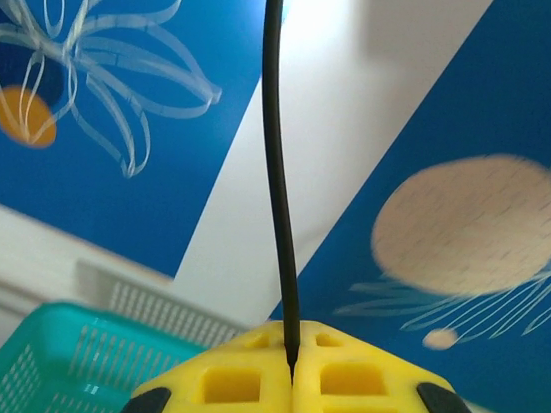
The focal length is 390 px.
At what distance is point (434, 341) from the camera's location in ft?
1.517

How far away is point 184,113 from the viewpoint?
0.346m

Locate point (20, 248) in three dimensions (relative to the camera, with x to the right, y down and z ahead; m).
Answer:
(-0.313, 0.051, 0.490)

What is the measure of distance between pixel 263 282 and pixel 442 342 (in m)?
0.224

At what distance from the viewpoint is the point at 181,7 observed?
295mm

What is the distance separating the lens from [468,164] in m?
0.328

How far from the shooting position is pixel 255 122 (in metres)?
0.339

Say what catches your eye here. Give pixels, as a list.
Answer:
- black cable [280,158]

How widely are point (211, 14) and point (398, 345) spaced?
41.4 cm

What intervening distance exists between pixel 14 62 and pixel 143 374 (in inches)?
13.73

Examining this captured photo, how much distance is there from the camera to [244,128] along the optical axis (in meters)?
0.345

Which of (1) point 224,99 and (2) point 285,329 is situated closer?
(2) point 285,329

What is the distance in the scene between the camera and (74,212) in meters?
0.439

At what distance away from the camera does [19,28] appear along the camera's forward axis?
326 millimetres

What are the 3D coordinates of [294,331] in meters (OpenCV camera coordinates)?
(0.004, 0.026, 0.083)

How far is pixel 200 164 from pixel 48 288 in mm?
312

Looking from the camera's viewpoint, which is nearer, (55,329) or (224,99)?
(224,99)

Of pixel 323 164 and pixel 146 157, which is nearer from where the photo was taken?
pixel 323 164
